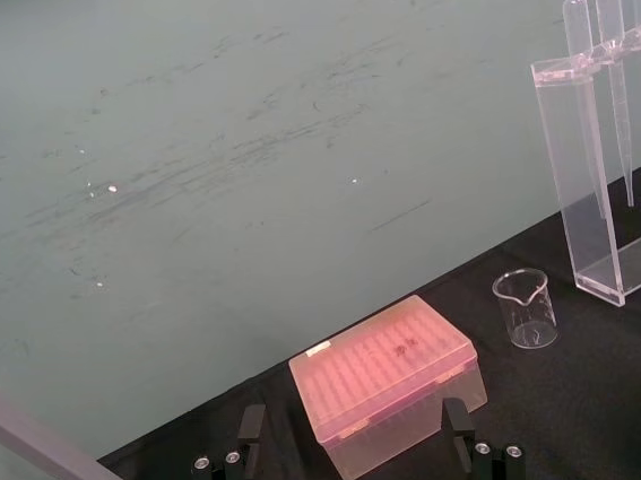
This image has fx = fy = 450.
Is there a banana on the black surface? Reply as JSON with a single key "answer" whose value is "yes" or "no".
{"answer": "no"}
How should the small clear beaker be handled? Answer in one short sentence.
Grip it gently around its sides and keep it upright, as it may be breakable.
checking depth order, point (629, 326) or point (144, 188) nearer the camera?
Should be point (629, 326).
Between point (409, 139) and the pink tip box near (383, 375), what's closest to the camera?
Should be the pink tip box near (383, 375).
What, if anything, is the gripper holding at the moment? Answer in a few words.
Nothing; its jaws are open.
